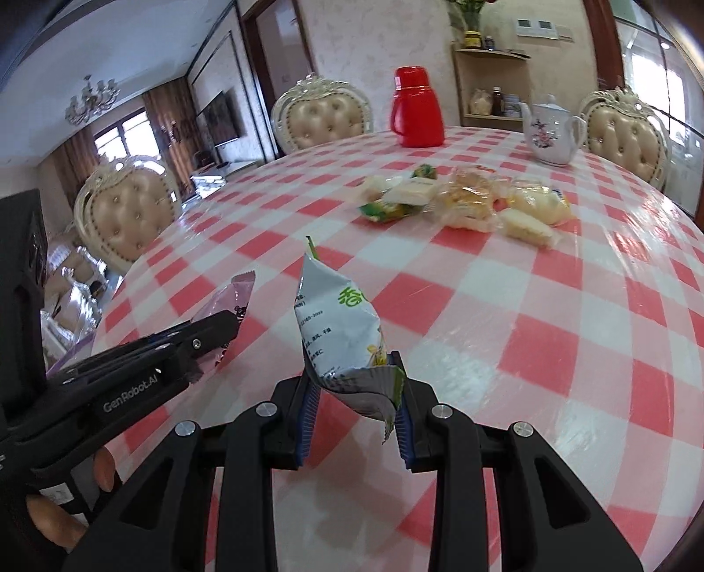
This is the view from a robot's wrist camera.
**Question:** Depth reading at the spot at <296, 67>, in m?
**Answer:** 2.146 m

**Question:** Depth reading at the red jug near <417, 108>, in m?
**Answer:** 0.559 m

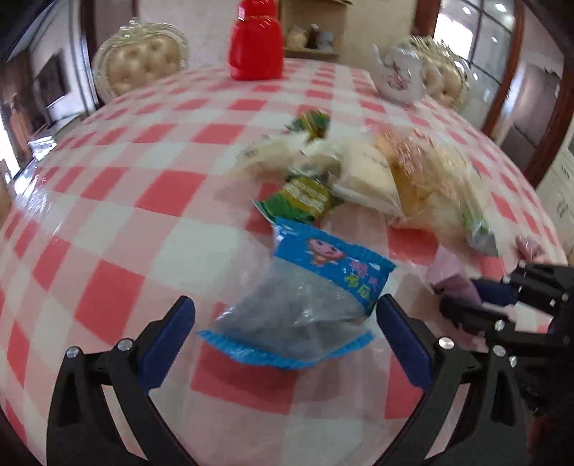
**Question:** Depth reading at the pink packet near <451, 276>, in m?
**Answer:** 0.108 m

**Question:** Depth reading at the spot at <230, 300>, in m?
**Answer:** 0.127 m

